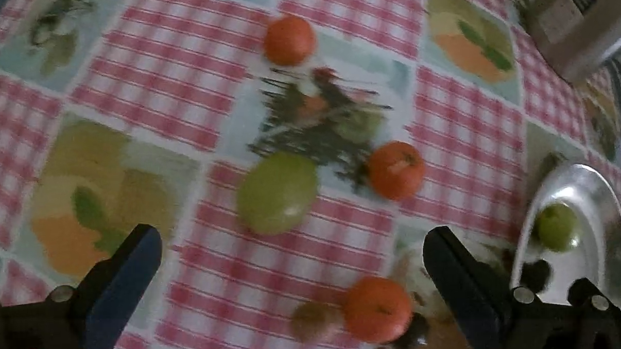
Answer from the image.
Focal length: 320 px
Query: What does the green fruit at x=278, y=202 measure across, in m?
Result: Close to 0.04 meters.
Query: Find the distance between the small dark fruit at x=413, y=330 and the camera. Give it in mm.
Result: Somewhere near 151 millimeters.
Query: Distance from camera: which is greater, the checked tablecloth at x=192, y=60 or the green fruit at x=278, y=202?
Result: The checked tablecloth is deeper.
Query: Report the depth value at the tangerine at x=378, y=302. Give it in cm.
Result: The tangerine at x=378, y=302 sits about 15 centimeters away.
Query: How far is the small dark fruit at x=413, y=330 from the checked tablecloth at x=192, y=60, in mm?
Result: About 230 millimeters, straight-line.
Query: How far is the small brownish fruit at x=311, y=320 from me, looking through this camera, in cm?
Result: It's about 15 centimeters away.
